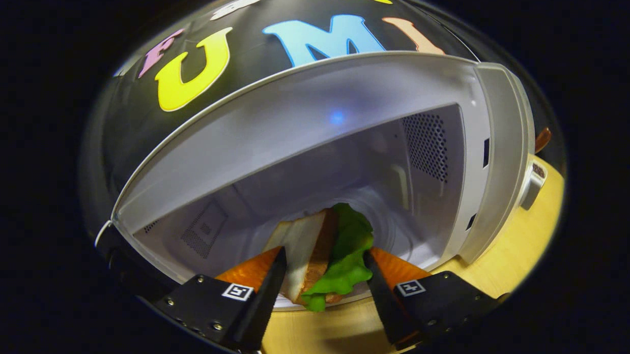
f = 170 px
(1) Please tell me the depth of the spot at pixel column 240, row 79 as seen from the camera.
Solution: Looks like 32.9 cm.
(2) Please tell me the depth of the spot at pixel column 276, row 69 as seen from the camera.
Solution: Looks like 33.4 cm.
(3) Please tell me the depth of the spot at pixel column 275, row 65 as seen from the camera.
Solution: Looks like 32.9 cm.
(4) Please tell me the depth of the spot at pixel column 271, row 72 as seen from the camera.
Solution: Looks like 33.7 cm.
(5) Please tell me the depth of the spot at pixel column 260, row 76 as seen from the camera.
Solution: Looks like 33.6 cm.
